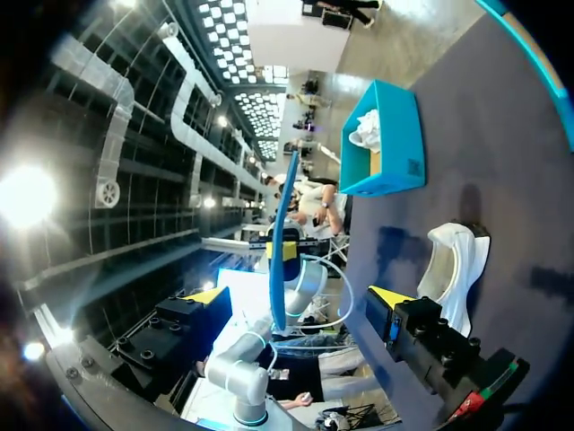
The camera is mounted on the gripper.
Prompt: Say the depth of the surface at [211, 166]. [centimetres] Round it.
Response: 686

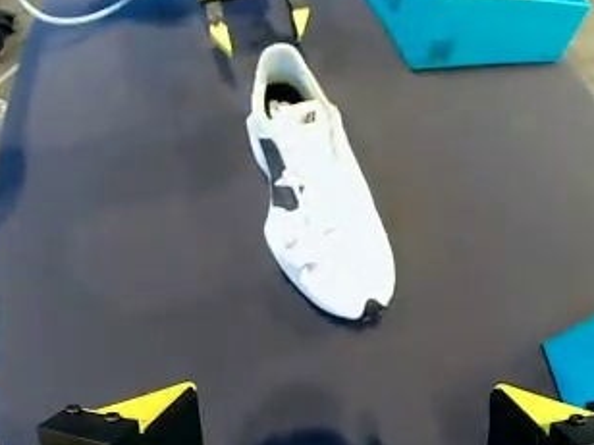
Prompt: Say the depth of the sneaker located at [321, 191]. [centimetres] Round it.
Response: 36

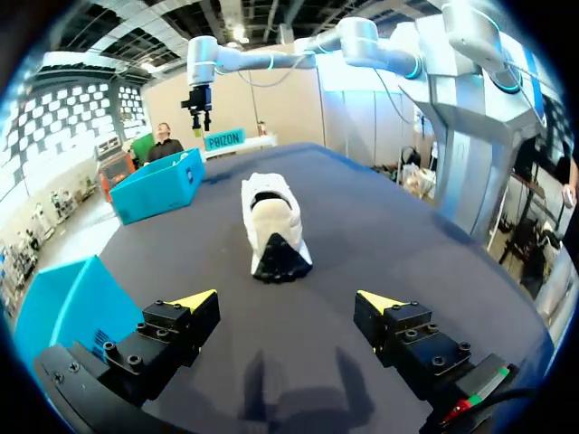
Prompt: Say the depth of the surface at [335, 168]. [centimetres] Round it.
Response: 68

